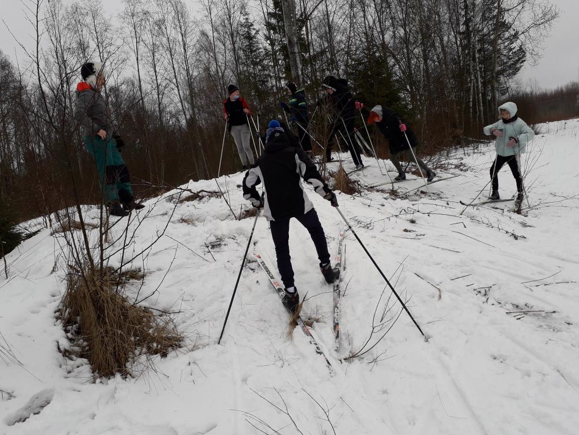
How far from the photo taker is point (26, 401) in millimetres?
2184

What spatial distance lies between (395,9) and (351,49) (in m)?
4.29

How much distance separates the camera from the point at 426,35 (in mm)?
13818

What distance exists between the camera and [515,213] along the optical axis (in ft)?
18.8

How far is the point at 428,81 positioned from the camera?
13.9 metres

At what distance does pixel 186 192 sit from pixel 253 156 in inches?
86.1

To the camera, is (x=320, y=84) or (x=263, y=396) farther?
(x=320, y=84)

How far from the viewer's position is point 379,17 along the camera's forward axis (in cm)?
1591

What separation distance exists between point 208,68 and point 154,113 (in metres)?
4.83

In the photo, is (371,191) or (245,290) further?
(371,191)

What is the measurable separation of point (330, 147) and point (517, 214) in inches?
198

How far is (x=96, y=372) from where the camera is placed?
2560 mm

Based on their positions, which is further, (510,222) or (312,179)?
(510,222)

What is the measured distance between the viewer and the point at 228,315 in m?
3.10

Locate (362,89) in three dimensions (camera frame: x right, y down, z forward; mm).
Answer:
(3162, -5514, 12991)

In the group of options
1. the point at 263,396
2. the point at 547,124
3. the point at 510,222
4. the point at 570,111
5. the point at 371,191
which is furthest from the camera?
the point at 570,111

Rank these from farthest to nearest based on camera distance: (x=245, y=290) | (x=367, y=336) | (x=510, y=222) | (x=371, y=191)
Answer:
(x=371, y=191), (x=510, y=222), (x=245, y=290), (x=367, y=336)

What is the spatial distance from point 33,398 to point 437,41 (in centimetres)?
2324

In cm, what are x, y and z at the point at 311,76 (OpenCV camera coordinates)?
(90, -564, 1203)

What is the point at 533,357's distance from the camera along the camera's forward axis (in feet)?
7.87

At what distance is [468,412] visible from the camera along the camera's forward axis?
2.08 m

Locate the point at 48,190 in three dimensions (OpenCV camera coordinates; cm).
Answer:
(-302, -34, 378)

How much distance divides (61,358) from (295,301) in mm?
2156
